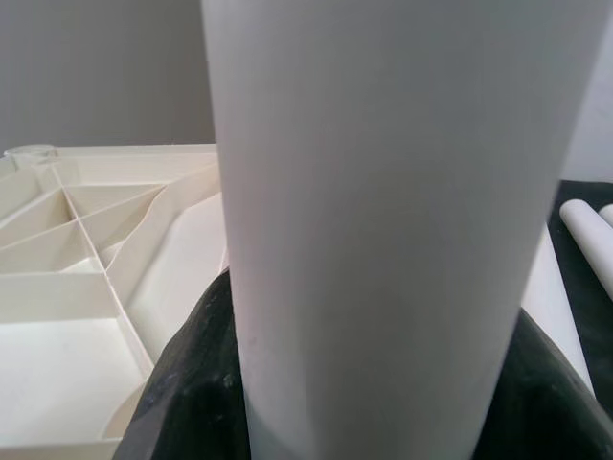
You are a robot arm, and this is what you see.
From the lens, the surface at 378,113 is about 43 millimetres away.
Measured from the camera, the surface at 235,439 is 61 millimetres away.
The surface at 410,249 lies at roughly 50 millimetres from the camera.
The vector from the surface at 378,113 to the surface at 482,424 has a length of 51 millimetres.
The camera is separated from the surface at 482,424 by 61 millimetres.
In this image, the depth of the surface at 537,340 is roughly 62 millimetres.
